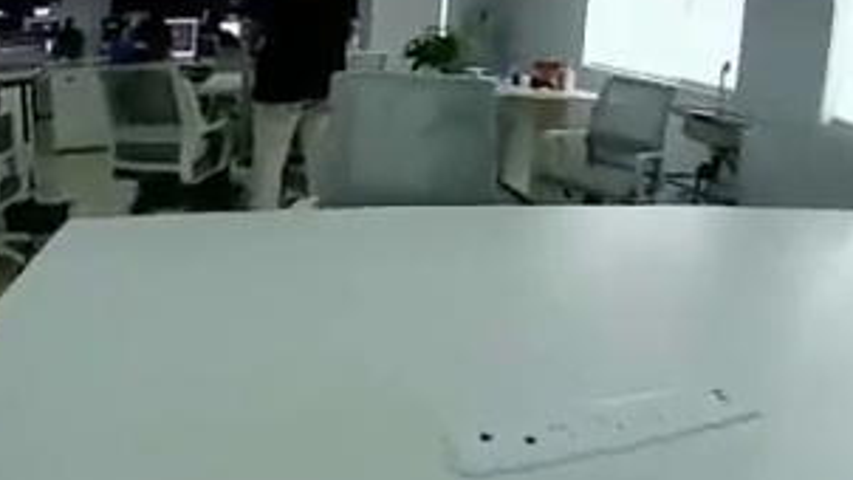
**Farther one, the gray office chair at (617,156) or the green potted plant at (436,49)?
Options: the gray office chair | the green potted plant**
the green potted plant

